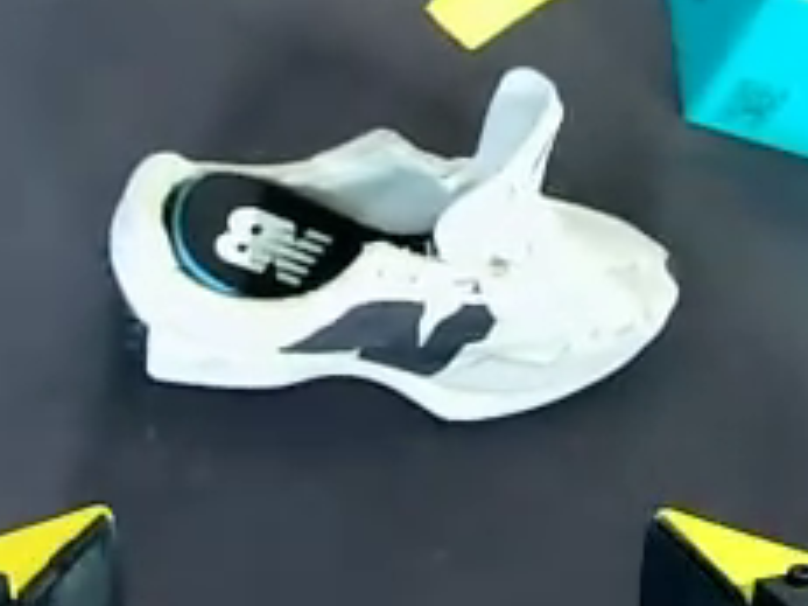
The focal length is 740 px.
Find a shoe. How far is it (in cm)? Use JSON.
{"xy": [407, 274], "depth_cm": 30.3}
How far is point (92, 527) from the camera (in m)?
0.10
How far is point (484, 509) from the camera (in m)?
0.36
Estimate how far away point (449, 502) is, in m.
0.36
